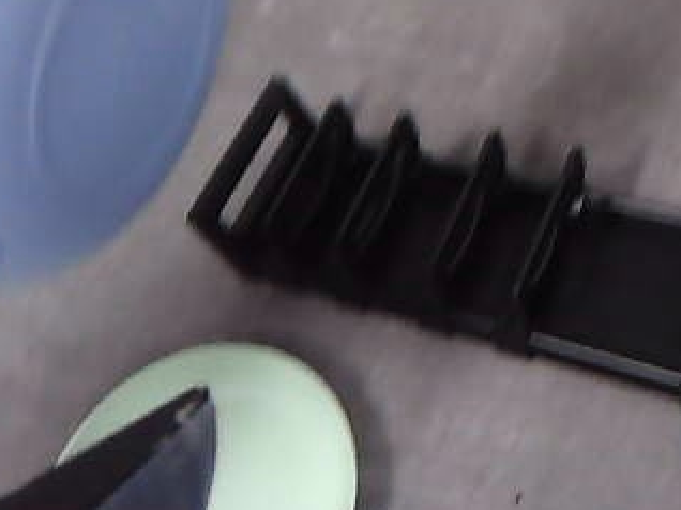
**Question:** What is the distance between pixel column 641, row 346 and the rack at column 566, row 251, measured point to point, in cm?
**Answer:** Somewhere around 8.0 cm.

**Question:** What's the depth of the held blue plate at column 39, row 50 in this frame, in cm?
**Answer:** 34.9 cm.

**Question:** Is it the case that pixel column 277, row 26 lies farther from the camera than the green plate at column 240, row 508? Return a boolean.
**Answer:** True

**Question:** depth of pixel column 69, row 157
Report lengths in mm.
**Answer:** About 380 mm.

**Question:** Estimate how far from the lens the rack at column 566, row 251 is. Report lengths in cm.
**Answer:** 59.2 cm, roughly.

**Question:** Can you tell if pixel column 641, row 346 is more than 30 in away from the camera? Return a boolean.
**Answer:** False

